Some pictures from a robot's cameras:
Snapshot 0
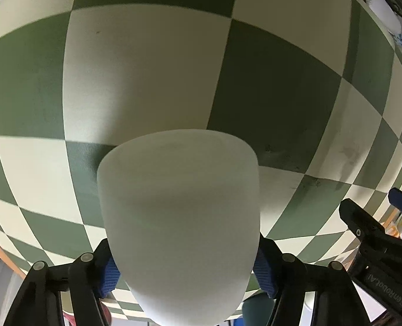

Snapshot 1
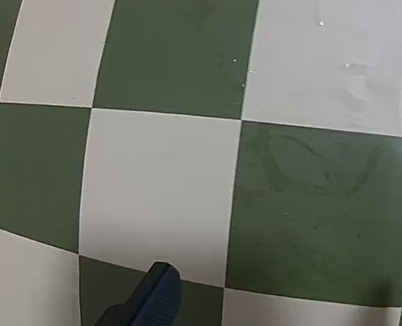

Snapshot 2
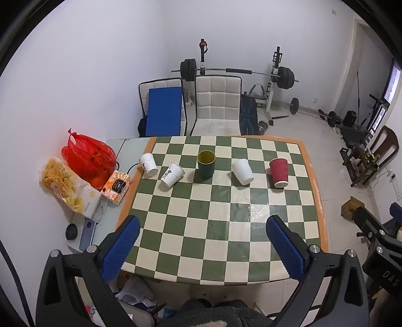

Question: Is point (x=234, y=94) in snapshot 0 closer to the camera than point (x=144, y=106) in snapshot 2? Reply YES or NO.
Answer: YES

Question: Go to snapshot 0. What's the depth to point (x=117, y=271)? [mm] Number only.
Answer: 82

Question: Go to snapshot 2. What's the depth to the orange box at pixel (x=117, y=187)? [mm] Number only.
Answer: 576

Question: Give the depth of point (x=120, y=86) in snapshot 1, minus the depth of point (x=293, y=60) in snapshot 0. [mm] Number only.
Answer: 87

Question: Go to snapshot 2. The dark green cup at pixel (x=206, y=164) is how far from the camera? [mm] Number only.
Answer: 568

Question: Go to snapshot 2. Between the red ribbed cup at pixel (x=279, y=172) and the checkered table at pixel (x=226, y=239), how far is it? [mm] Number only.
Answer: 334

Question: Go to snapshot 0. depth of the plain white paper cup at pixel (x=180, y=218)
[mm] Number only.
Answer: 65

